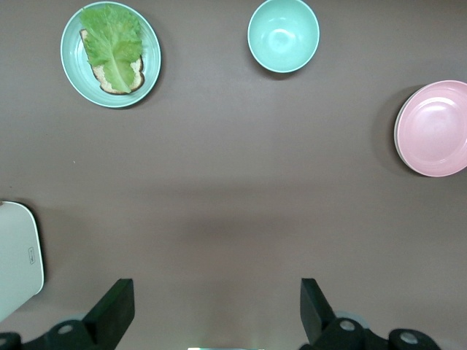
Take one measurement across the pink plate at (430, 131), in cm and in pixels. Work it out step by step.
Physical size ≈ 19.0 cm
Edge pixels: (430, 84), (430, 176)
Size in the image = 176 - 84 = 92 px
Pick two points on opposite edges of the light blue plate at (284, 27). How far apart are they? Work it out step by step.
Physical size ≈ 13.6 cm
Edge pixels: (247, 36), (319, 36)
Size in the image = 319 - 247 = 72 px
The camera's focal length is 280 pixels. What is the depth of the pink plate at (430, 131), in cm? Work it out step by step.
Distance = focal length × physical size / size in the image = 280 × 19.0 / 92 = 57.8 cm
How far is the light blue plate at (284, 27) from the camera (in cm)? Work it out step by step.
Distance = focal length × physical size / size in the image = 280 × 13.6 / 72 = 52.9 cm
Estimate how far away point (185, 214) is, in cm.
64.4
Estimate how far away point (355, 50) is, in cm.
57.8
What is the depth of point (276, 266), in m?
0.67
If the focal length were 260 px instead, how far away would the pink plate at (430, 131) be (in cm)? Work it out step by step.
Distance = focal length × physical size / size in the image = 260 × 19.0 / 92 = 53.7 cm
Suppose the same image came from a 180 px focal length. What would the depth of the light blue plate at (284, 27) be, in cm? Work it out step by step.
Distance = focal length × physical size / size in the image = 180 × 13.6 / 72 = 34.0 cm
